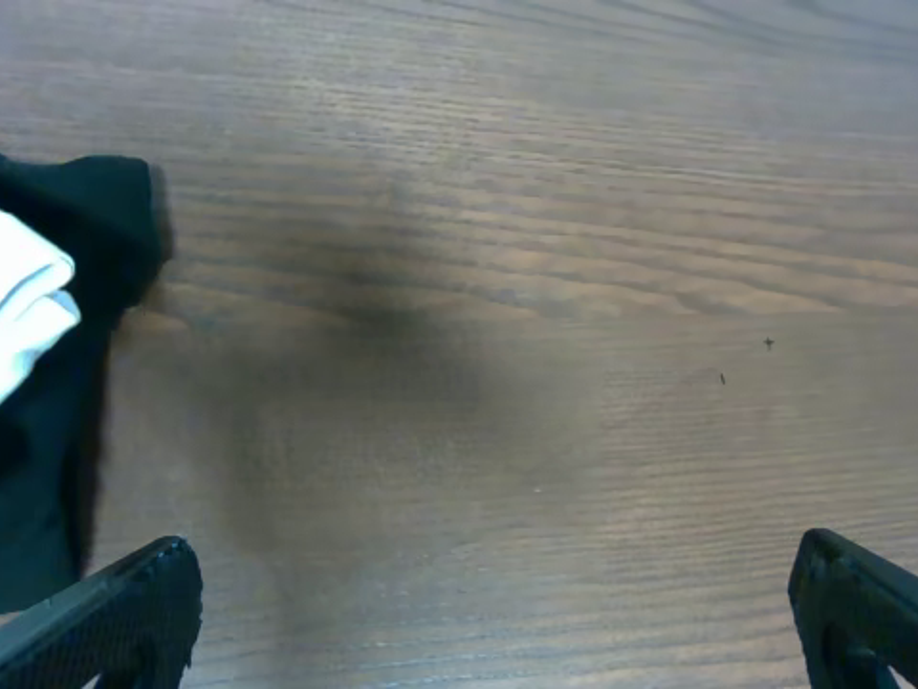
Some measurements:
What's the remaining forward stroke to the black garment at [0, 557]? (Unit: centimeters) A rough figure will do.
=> 8
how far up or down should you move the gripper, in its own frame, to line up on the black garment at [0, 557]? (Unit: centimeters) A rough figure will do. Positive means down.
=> 7
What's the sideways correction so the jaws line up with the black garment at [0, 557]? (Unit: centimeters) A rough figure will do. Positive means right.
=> -15
